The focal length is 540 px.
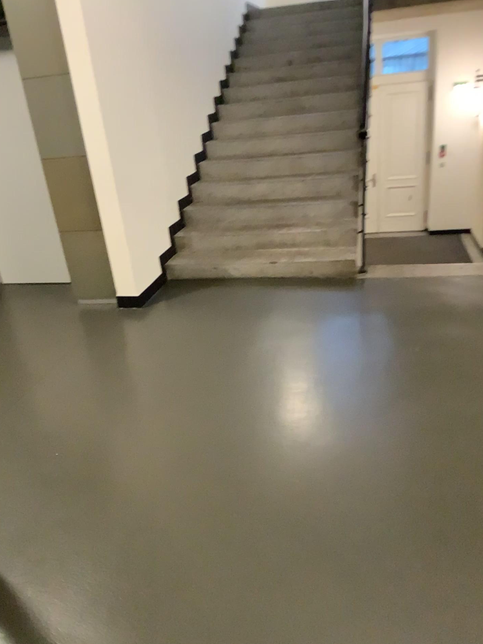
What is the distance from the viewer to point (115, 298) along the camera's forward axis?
13.0 feet

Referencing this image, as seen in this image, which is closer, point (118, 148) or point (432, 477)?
point (432, 477)

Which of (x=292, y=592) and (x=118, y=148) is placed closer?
(x=292, y=592)

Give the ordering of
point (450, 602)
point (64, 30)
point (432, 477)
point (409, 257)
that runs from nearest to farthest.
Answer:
1. point (450, 602)
2. point (432, 477)
3. point (64, 30)
4. point (409, 257)

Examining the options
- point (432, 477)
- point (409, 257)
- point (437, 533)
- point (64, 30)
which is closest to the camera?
point (437, 533)

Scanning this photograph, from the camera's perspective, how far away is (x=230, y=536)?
190cm

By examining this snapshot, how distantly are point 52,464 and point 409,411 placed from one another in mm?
1600

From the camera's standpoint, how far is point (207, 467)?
224 cm

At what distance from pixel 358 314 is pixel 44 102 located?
8.15 feet

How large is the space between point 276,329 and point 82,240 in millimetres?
1594

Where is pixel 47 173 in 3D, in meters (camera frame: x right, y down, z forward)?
(-1.38, -1.05, 3.81)

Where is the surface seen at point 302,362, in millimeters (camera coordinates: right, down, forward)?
(332, 221, 2943)

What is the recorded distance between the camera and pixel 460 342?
2.98 m

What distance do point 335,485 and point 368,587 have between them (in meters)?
0.46

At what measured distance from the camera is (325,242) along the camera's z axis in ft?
14.1

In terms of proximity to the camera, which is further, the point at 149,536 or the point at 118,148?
the point at 118,148

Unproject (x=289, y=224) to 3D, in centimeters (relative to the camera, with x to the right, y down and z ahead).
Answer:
(40, -81, 450)

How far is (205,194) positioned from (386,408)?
310cm

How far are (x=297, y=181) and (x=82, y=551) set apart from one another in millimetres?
3740

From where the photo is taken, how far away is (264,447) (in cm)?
233

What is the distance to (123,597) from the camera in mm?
1712

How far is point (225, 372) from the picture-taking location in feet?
9.61

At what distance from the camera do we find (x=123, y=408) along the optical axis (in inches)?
106
